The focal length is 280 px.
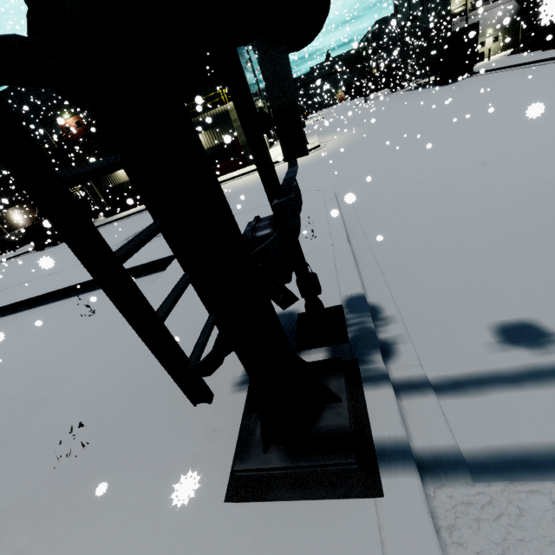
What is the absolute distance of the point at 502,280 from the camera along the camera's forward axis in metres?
3.90

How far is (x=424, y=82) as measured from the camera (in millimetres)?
37594

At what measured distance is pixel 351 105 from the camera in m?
54.9

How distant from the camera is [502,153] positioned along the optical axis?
7.87 metres

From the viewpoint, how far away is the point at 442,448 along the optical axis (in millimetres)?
2422

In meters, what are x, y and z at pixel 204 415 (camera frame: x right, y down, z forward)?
(-0.88, 1.66, 3.33)

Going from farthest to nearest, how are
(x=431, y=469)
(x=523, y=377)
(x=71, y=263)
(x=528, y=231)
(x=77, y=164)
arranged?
(x=77, y=164) → (x=71, y=263) → (x=528, y=231) → (x=523, y=377) → (x=431, y=469)

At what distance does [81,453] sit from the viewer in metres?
3.49

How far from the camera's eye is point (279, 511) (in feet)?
7.44

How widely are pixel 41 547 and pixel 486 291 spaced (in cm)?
581

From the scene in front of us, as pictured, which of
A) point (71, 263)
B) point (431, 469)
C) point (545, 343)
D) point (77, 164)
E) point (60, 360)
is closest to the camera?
point (431, 469)

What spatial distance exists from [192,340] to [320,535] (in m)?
3.32

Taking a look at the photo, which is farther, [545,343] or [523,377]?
[545,343]

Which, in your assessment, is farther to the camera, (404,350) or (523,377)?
(404,350)

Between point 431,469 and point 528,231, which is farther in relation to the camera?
point 528,231

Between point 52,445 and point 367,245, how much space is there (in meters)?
6.14

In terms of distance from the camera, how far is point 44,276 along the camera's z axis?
45.2 feet

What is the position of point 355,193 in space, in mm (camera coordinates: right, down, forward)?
(2574, -2775, 9203)

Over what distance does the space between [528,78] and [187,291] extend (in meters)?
22.4

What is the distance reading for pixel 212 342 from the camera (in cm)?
452

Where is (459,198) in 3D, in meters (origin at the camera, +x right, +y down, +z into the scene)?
(4.21, -1.84, 6.44)

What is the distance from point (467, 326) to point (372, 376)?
4.96 ft

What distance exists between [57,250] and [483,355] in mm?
28027
